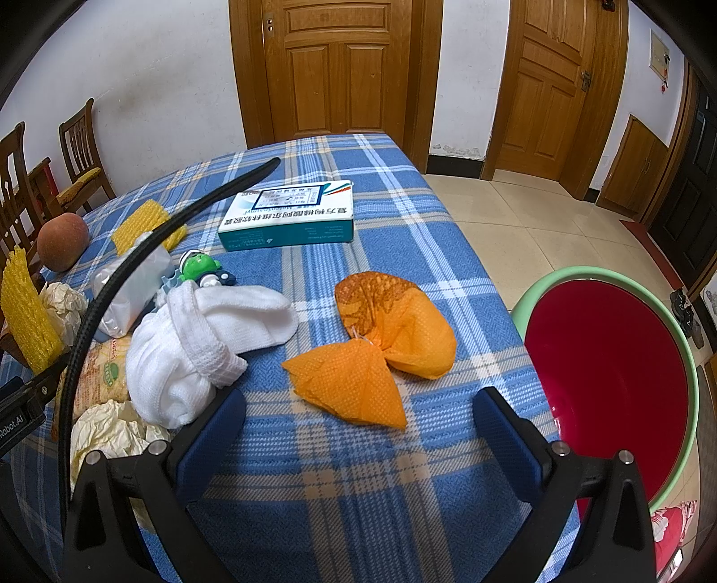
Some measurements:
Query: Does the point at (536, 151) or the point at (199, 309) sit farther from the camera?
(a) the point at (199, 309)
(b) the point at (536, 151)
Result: (b) the point at (536, 151)
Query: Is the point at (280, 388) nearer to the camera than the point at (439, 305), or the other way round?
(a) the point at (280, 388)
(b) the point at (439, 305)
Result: (a) the point at (280, 388)
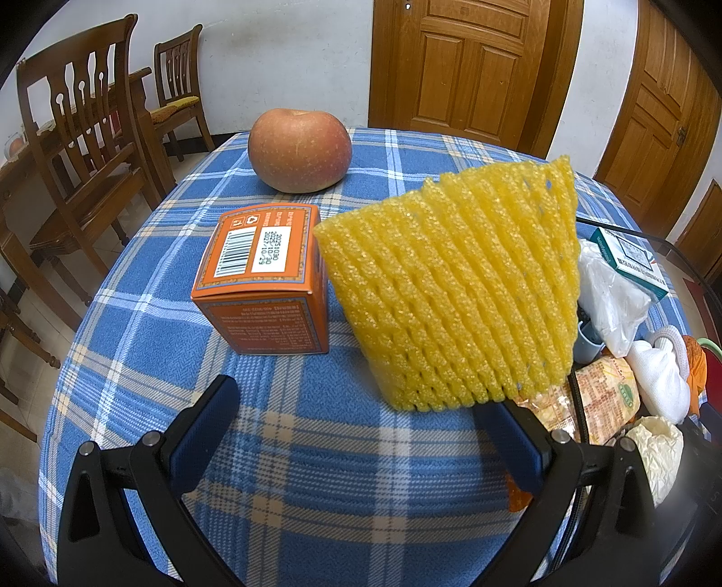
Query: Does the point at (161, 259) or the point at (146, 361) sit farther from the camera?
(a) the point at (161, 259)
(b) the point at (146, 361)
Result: (a) the point at (161, 259)
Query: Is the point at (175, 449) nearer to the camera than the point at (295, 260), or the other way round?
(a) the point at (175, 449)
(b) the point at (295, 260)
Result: (a) the point at (175, 449)
